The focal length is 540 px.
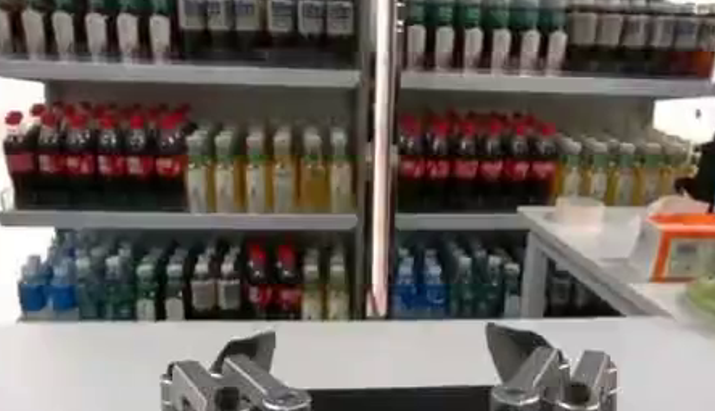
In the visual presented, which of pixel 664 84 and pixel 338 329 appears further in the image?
pixel 664 84

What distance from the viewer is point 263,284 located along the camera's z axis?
1.395 metres

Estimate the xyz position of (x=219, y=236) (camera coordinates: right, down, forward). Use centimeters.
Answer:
(-40.9, 9.2, 159.3)

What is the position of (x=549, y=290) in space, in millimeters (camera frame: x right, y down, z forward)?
(537, 238, 1463)

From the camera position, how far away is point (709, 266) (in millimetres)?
802

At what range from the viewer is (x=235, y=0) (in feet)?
4.237

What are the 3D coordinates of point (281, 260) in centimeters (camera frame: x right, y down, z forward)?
(-20.1, 14.5, 140.9)

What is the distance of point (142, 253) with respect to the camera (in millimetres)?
1491

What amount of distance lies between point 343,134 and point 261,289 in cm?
45.7

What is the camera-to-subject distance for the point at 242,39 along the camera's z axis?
4.334ft

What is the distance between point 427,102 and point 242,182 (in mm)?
624

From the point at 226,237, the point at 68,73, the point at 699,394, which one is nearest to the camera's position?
the point at 699,394

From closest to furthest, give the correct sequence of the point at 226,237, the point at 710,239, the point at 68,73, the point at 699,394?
the point at 699,394 < the point at 710,239 < the point at 68,73 < the point at 226,237

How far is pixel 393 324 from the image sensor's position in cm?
63.6

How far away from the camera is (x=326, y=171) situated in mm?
1370

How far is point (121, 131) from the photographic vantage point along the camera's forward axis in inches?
52.64

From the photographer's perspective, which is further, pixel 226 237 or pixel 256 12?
pixel 226 237

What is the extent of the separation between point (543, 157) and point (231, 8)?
868mm

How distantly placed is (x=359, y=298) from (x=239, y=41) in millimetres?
709

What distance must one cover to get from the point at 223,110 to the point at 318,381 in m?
1.256

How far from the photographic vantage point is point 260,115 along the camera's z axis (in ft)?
5.409

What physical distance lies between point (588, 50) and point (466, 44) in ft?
1.091

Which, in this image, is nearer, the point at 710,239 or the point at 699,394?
the point at 699,394
